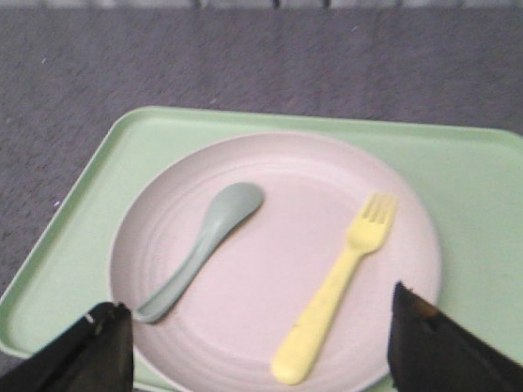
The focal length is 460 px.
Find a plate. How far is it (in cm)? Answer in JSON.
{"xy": [211, 348], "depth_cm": 30.6}
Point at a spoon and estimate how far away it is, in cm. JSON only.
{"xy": [238, 200], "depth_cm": 36.5}
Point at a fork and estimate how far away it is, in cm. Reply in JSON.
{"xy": [293, 361], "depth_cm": 28.6}
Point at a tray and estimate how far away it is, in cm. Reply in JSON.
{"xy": [481, 183], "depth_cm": 36.3}
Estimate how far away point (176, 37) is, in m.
0.576
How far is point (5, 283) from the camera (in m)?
0.371
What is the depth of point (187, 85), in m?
0.508
